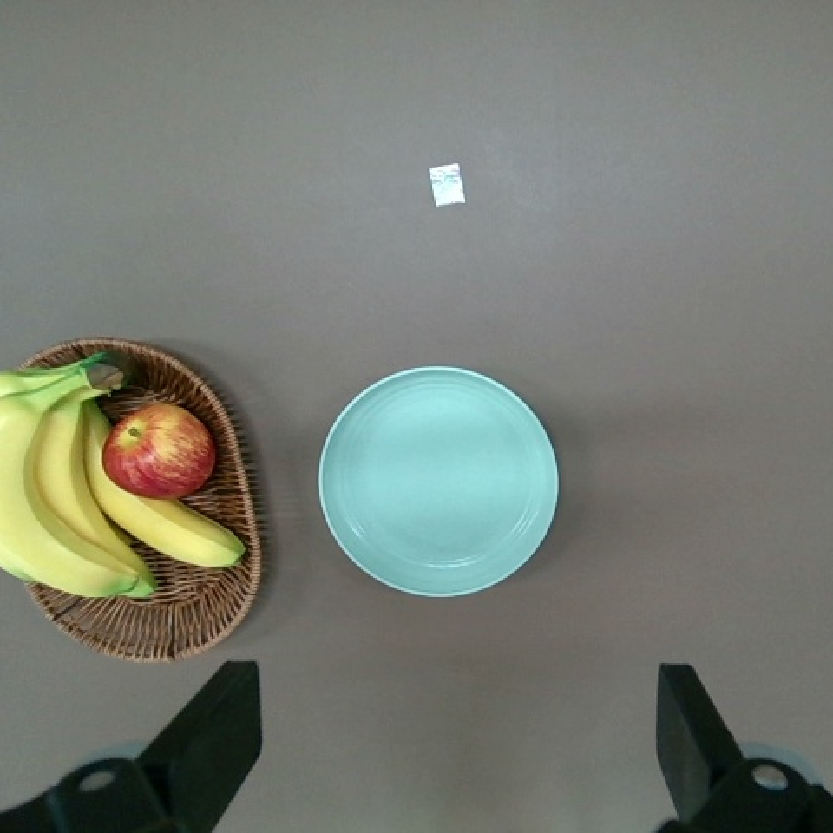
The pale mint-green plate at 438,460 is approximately 20 cm in width.
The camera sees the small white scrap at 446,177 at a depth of 53 cm.
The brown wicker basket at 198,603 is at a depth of 59 cm.
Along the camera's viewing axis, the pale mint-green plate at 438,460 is 58 cm out.
